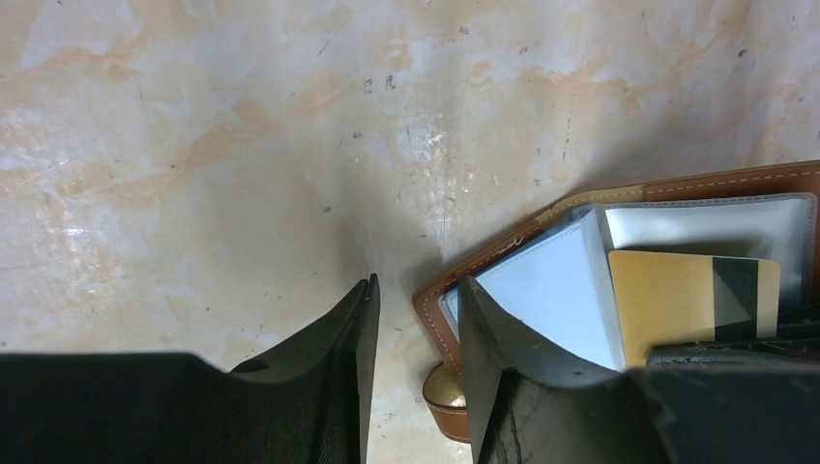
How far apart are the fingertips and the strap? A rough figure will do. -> Estimated at 5 cm.
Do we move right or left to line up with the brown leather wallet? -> Hmm, right.
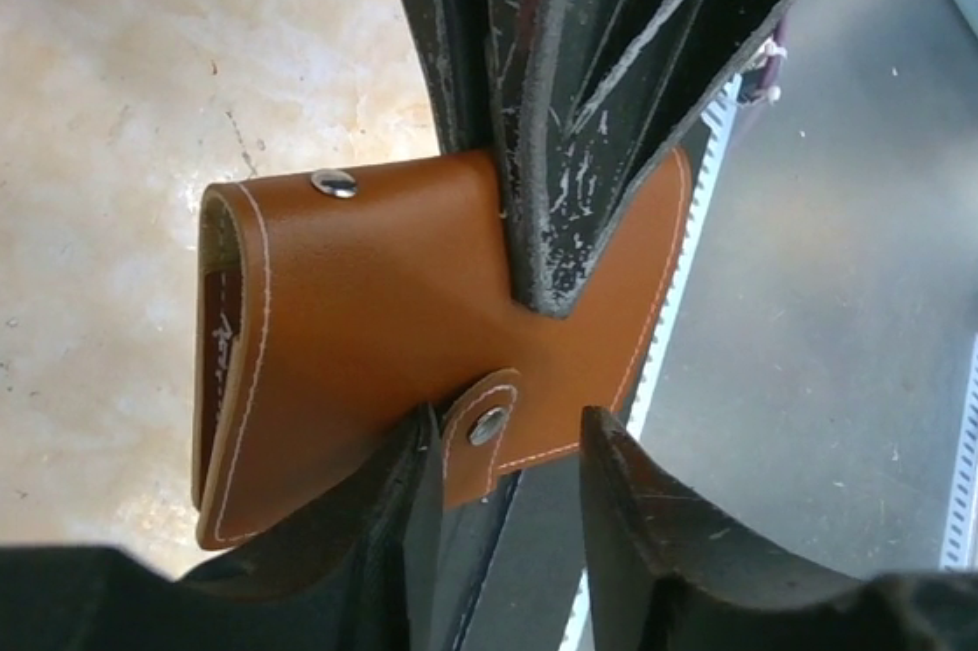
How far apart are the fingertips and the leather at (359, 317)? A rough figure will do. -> Estimated at 5 cm.
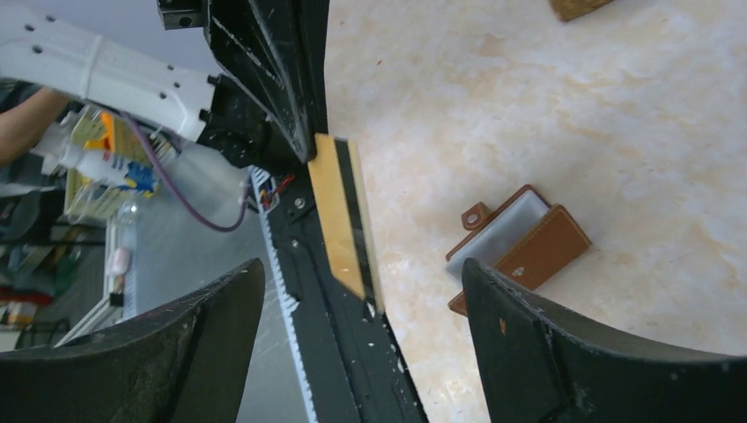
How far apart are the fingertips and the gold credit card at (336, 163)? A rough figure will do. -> Estimated at 6 cm.
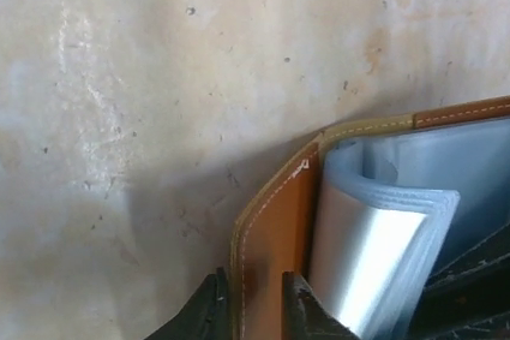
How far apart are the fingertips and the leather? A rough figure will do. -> Estimated at 2 cm.
